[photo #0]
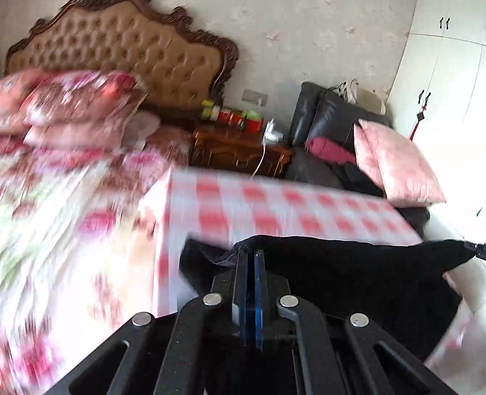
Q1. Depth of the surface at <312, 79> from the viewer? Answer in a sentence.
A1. The z-distance from the camera to the surface at <312, 79> is 146.0 cm.

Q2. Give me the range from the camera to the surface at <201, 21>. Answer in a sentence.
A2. Looking through the camera, the surface at <201, 21> is about 116.9 cm away.

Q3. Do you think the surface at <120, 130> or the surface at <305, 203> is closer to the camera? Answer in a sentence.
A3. Looking at the surface at <120, 130> and the surface at <305, 203>, what sits nearer the lens is the surface at <305, 203>.

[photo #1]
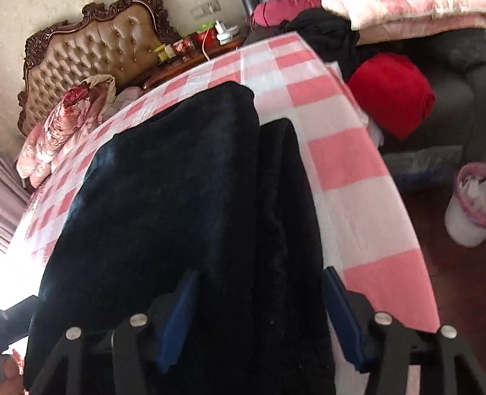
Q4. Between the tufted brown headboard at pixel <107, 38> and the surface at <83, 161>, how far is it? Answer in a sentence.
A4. The segment joining the surface at <83, 161> and the tufted brown headboard at pixel <107, 38> has a length of 136.6 cm.

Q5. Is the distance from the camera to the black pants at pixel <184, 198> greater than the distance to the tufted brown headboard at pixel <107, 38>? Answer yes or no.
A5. No

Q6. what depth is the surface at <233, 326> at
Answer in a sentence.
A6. Relative to the camera, the surface at <233, 326> sits at a depth of 9.3 cm.

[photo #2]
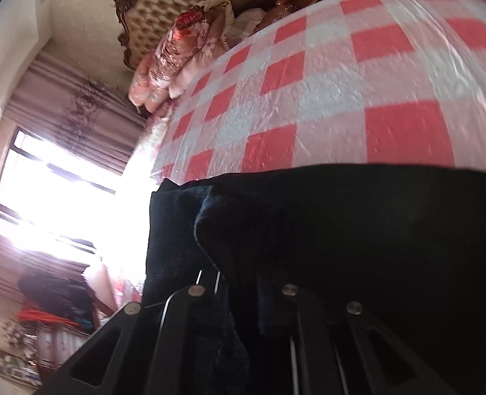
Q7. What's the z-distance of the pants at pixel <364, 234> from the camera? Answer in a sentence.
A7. The distance from the camera to the pants at pixel <364, 234> is 9.7 cm.

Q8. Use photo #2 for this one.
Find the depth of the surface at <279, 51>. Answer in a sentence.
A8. The z-distance from the camera to the surface at <279, 51> is 23.3 cm.

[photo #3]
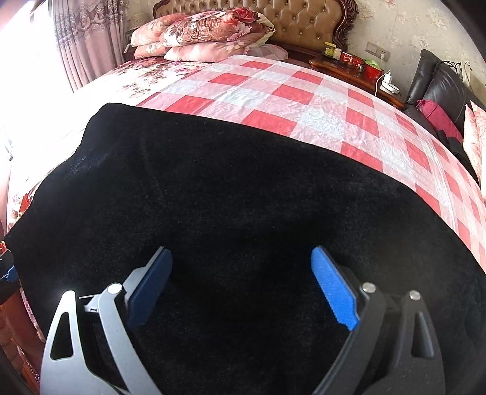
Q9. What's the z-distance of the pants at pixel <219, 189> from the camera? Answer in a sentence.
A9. As far as I can tell, the pants at pixel <219, 189> are 14.1 cm from the camera.

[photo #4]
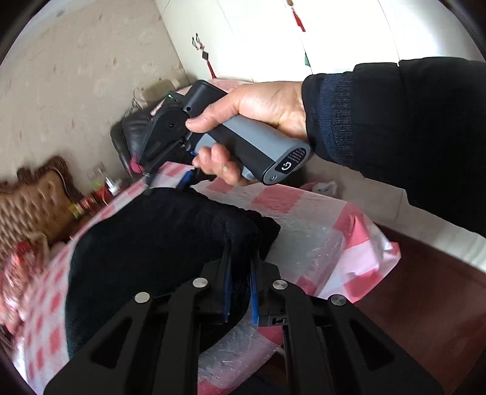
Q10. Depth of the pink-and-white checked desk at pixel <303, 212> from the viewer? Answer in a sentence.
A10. From the viewpoint of this photo, the pink-and-white checked desk at pixel <303, 212> is 19.9 cm away.

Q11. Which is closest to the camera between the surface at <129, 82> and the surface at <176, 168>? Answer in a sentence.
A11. Weighing the surface at <129, 82> against the surface at <176, 168> for camera distance, the nearer is the surface at <176, 168>.

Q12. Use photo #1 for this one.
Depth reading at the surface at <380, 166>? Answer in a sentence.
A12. The camera is separated from the surface at <380, 166> by 15.3 cm.

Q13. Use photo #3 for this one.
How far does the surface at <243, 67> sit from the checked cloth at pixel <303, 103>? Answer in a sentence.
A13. A straight line from the checked cloth at pixel <303, 103> to the surface at <243, 67> would be 18.9 cm long.

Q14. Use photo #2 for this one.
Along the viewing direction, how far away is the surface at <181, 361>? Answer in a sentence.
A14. The range from the camera to the surface at <181, 361> is 4.1 cm.

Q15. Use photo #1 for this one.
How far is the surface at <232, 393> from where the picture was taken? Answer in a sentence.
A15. Along the camera's viewing axis, the surface at <232, 393> is 7.7 cm out.

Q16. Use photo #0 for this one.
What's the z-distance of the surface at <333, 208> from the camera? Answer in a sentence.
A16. The z-distance from the camera to the surface at <333, 208> is 62.0 cm.

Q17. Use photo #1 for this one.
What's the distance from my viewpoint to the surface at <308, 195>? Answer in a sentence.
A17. The camera's distance to the surface at <308, 195> comes out to 14.6 cm.

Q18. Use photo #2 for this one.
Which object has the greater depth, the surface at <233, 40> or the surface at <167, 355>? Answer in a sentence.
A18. Comparing how far the surface at <233, 40> and the surface at <167, 355> are from the camera, the farther is the surface at <233, 40>.

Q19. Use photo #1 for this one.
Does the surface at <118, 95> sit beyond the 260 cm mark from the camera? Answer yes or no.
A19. No

